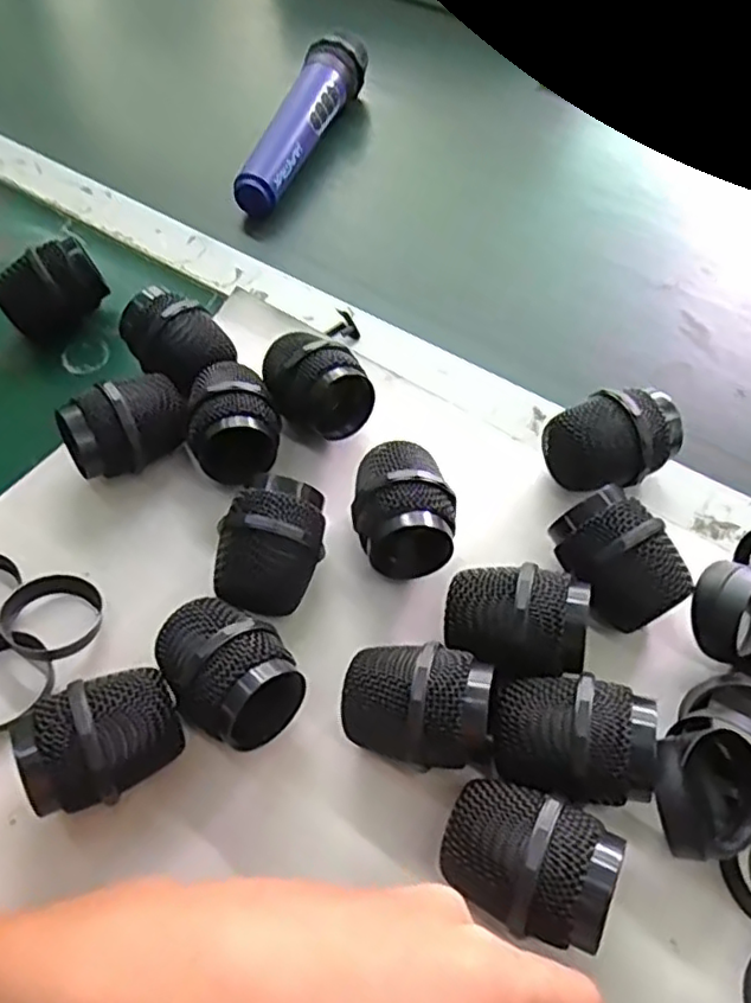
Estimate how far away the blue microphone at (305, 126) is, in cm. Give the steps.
Edge pixels: (352, 37), (250, 219)
True span parallel to the image plane ≈ 15.9 cm
Span in the image = √((352 − 250)² + (219 − 37)²) = 209 px
Focal length ≈ 720 px
Distance = focal length × true span ÷ span in the image = 720 × 15.9 ÷ 209 = 54.8 cm
